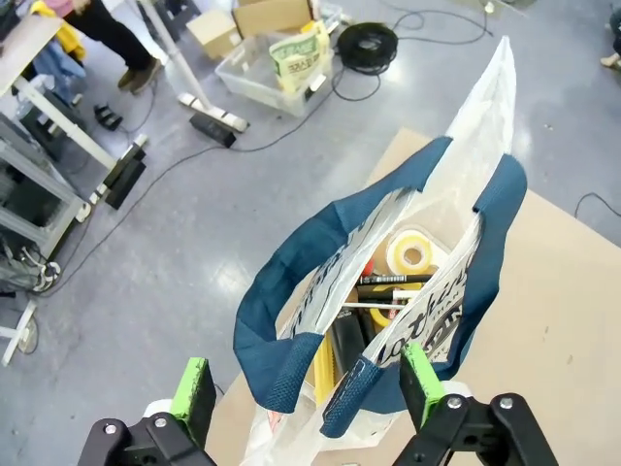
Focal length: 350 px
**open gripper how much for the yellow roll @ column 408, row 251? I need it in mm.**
Around 53 mm across.

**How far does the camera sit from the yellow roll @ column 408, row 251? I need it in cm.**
40.6 cm, roughly.

